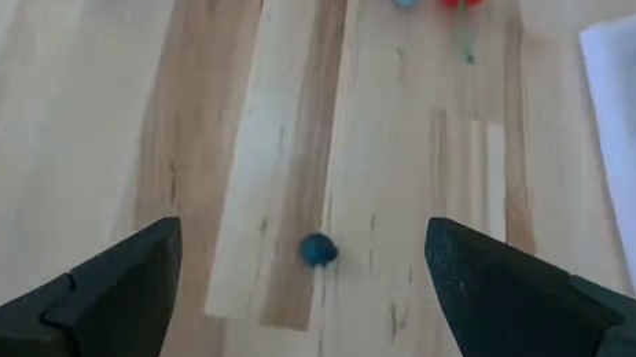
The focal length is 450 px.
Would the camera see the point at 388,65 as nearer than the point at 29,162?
No

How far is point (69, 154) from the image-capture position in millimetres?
185

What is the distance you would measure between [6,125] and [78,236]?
2.39 inches

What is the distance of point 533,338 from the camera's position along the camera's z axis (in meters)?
0.075

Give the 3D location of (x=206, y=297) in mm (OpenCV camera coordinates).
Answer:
(-47, 49, 183)

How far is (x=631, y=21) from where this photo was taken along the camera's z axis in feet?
0.867

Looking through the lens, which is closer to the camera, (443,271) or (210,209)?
(443,271)

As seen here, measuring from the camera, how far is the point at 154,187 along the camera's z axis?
18.9cm

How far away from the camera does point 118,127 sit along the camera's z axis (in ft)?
0.631

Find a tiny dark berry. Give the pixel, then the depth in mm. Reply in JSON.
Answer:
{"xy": [318, 249], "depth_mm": 189}

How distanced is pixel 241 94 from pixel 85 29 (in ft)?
0.266

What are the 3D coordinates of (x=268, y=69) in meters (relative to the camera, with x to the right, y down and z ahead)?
(-0.025, -0.054, 0.216)

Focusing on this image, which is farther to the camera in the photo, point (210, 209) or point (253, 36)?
point (253, 36)

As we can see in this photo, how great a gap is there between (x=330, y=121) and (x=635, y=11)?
20.3 cm

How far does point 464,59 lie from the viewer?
0.794 ft

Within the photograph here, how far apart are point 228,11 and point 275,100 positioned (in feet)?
0.176

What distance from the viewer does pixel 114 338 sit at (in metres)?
0.067

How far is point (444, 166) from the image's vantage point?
8.76 inches
